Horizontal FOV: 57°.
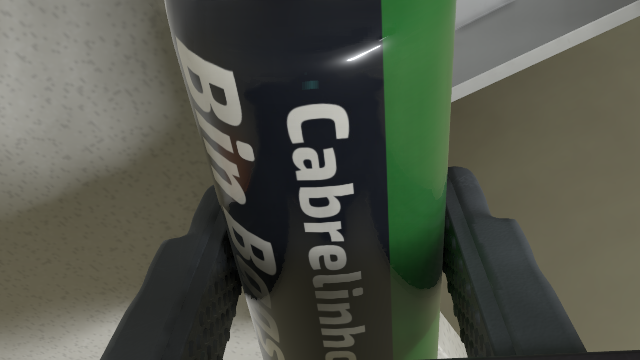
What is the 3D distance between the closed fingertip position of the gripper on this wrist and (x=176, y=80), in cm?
7.6

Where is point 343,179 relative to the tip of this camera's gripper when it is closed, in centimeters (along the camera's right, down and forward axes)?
(-0.2, -0.7, -6.6)

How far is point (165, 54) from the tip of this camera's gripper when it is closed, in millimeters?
79

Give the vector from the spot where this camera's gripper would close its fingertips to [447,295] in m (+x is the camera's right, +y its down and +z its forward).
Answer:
(0.189, 0.169, 0.739)

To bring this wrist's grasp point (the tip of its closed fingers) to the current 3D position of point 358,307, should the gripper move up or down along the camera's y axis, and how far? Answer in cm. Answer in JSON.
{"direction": "down", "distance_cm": 1.8}

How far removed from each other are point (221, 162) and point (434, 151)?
1.50 inches

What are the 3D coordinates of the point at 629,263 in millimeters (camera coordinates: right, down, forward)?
(409, 110, 781)

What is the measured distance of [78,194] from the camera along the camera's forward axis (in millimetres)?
233

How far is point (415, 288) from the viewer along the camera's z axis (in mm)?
125

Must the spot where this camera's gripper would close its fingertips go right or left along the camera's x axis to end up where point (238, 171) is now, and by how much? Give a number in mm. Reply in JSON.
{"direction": "left", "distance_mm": 20}

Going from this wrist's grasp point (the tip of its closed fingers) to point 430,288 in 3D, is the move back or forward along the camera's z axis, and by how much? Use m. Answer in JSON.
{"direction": "back", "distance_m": 0.032}

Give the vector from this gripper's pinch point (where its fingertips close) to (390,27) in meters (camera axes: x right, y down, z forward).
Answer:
(0.005, -0.029, -0.078)

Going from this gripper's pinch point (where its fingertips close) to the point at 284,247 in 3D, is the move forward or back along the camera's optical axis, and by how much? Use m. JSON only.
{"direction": "back", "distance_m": 0.054}

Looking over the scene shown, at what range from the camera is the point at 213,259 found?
126 mm

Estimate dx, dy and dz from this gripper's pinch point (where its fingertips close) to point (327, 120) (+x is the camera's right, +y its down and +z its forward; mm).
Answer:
(-4, -16, -74)

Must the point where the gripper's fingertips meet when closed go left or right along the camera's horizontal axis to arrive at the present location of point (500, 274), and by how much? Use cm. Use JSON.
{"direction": "right", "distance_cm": 2.8}

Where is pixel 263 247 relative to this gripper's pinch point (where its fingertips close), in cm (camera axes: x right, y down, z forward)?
(-1.6, 0.6, -5.0)

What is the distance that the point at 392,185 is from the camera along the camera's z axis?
10.2 cm

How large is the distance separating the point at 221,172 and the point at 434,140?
39 millimetres

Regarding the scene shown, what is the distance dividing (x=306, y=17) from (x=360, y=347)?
75mm
